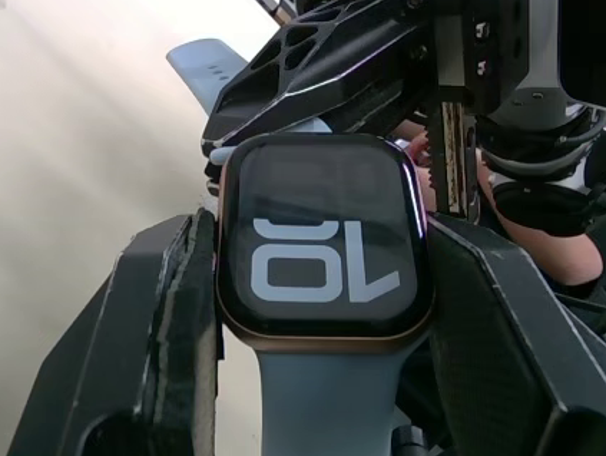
Input: Quick one: depth of the spot at (43, 273)?
Output: About 154 millimetres.
Input: The spot at (344, 174) is how far from the spot at (492, 323)?
Output: About 39 millimetres.
Input: For this photo, is the spot at (344, 174) or the spot at (373, 29) closer to the camera?
Output: The spot at (344, 174).
Input: Quick one: the spot at (585, 43) nearer the lens than the spot at (492, 323)? Return a boolean.
Output: False
